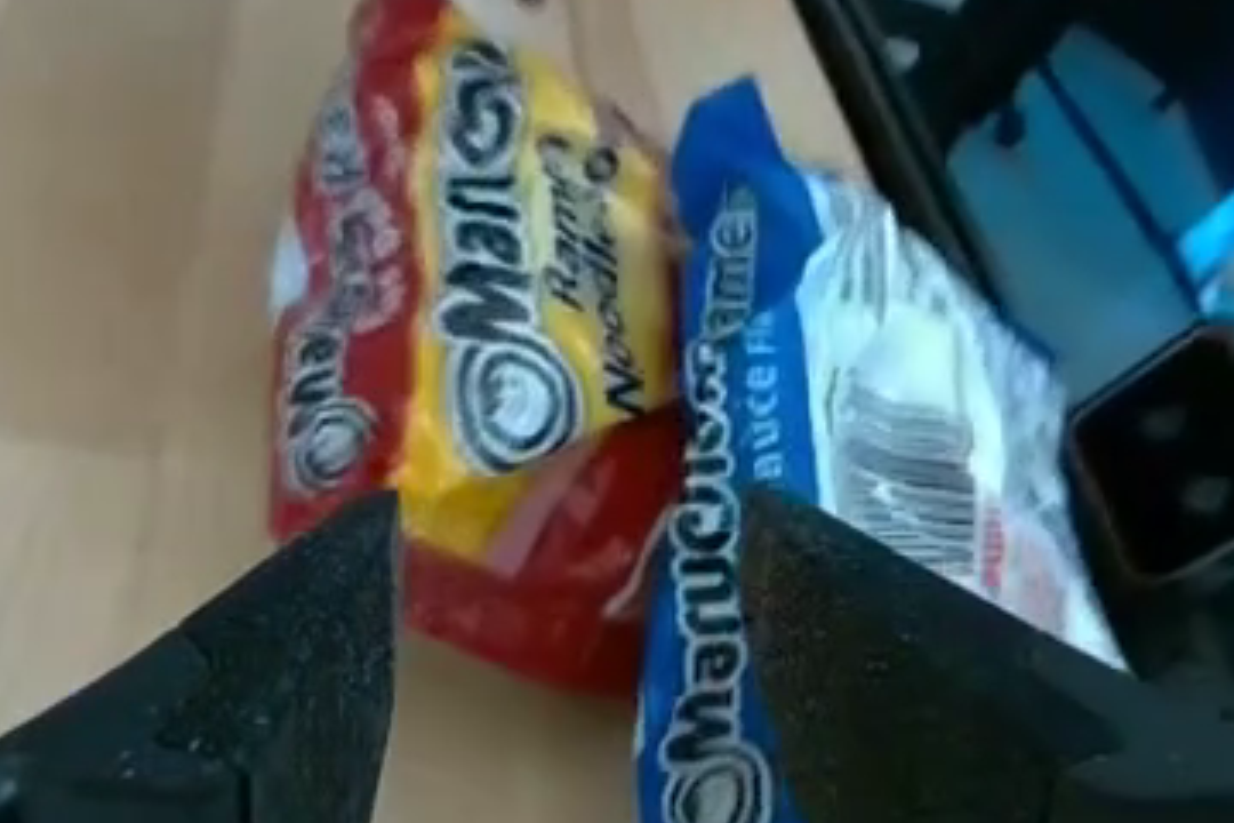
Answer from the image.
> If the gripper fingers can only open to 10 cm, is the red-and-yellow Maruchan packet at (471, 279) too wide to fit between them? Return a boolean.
false
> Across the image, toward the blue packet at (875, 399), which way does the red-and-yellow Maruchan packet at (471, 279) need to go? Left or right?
right
